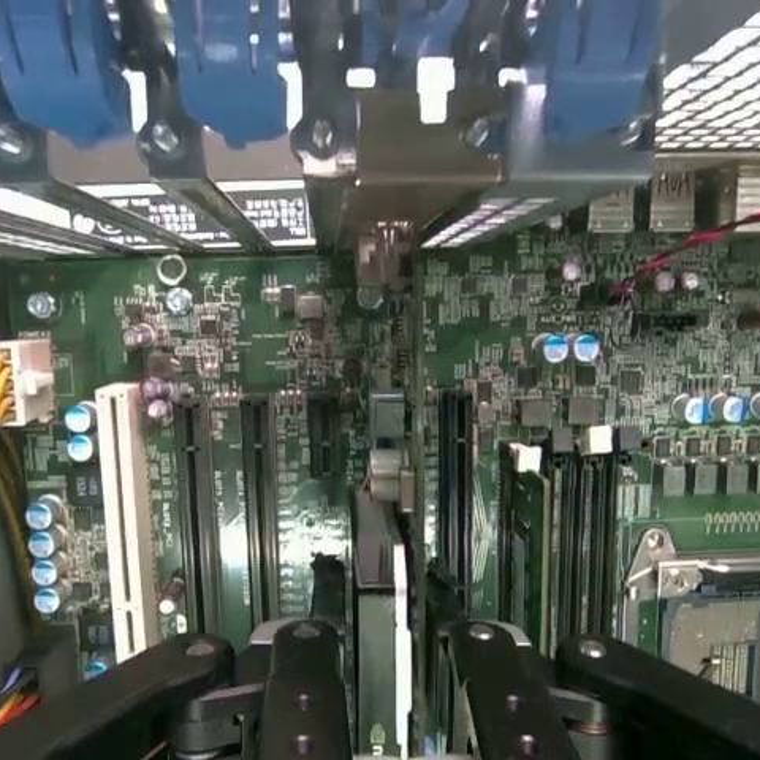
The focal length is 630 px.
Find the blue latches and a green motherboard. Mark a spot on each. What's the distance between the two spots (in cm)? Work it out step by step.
Blue latches: at (227, 62), depth ≈ 6.7 cm
Green motherboard: at (244, 333), depth ≈ 19.3 cm
Offset in the image plane ≈ 2.7 cm
Depth offset = 19.3 − 6.7 = 12.6 cm
Total distance = √(offset in the image plane² + depth offset²) = √(2.7² + 12.6²) = 12.9 cm
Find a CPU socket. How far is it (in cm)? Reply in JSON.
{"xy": [732, 618], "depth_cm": 20.7}
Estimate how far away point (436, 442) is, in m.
0.196
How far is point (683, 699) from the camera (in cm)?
8.5
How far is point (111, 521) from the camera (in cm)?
18.6
